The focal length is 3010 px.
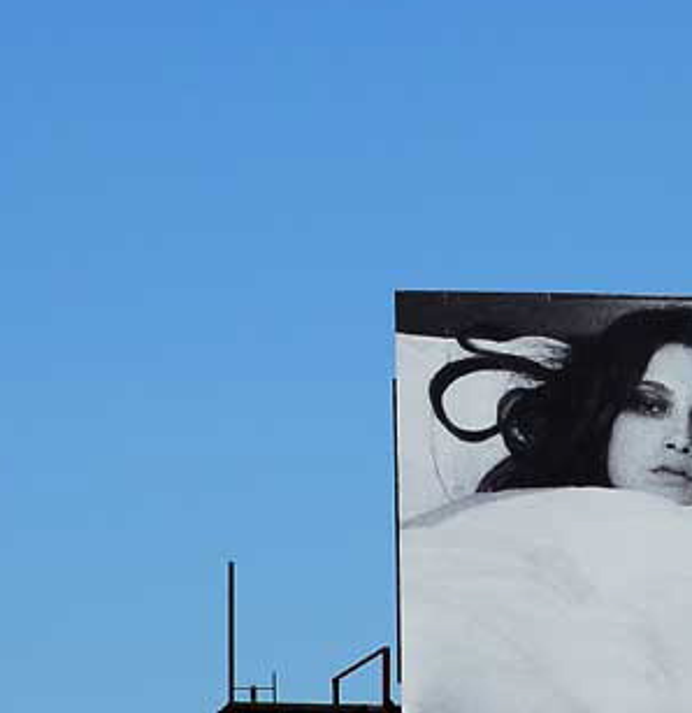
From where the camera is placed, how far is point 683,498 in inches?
1470

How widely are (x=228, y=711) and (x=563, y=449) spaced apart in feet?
17.6

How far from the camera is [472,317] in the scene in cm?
3709

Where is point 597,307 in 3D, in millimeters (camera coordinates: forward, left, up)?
(37555, -3149, 609)

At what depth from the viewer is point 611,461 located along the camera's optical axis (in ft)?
122

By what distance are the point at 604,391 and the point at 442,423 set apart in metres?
2.15

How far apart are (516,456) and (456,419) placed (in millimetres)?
887

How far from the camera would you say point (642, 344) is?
37574 mm

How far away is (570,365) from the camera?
122 ft

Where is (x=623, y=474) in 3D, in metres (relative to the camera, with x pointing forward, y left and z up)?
(37.24, -3.44, -1.47)

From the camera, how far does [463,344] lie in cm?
3698

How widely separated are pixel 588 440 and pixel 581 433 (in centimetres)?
12

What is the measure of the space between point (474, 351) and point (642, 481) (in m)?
2.64

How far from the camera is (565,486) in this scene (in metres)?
37.1

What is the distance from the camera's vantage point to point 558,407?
122 ft

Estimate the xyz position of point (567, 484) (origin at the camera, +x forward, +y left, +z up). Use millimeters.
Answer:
(37083, -2734, -1576)

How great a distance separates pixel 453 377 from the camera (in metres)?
36.9
